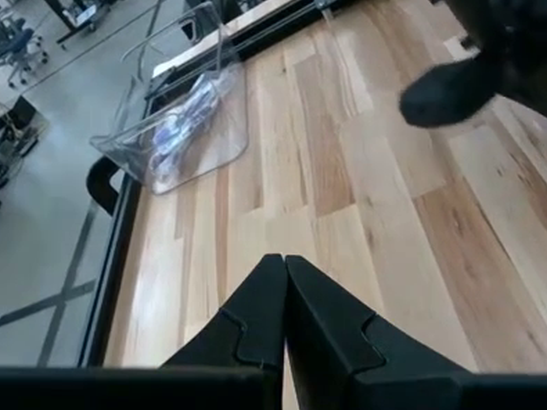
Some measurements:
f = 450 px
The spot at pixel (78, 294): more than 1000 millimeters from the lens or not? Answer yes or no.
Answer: yes
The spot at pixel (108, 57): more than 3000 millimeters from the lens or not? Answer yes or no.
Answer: yes
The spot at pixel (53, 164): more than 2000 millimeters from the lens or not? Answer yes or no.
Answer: yes
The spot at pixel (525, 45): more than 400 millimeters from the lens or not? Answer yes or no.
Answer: no
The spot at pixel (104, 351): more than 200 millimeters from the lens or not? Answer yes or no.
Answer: yes
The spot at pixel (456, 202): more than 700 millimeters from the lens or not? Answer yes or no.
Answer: no
